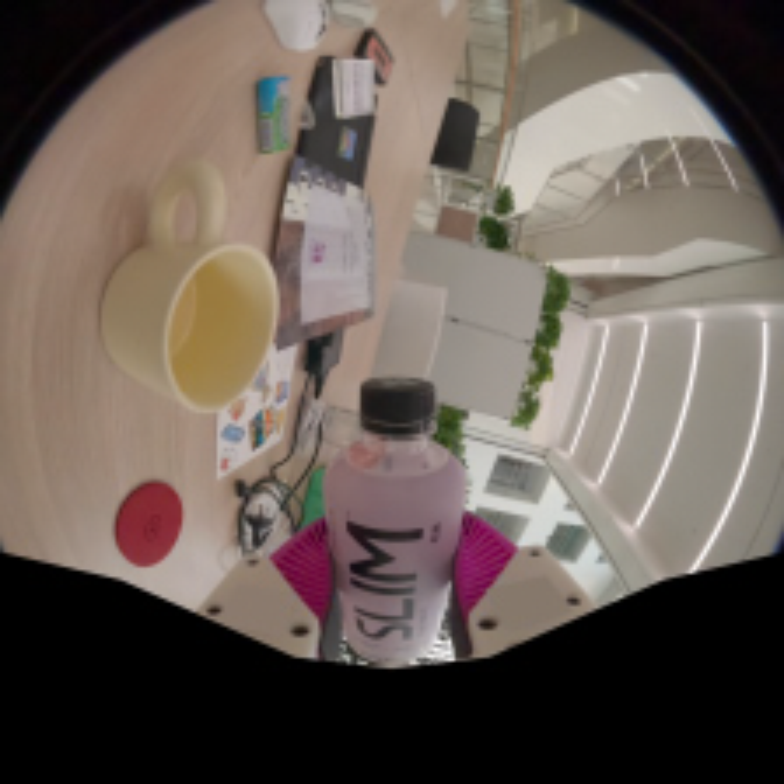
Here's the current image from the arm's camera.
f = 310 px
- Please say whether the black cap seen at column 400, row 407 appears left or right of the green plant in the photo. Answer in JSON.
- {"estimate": "left"}
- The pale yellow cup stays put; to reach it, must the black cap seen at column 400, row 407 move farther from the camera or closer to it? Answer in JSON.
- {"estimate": "farther"}
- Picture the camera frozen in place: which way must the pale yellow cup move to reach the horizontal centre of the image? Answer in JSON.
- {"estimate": "right"}
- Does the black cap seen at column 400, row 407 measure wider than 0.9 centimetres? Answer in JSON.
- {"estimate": true}
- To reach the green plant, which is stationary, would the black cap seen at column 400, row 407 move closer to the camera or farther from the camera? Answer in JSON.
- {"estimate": "farther"}
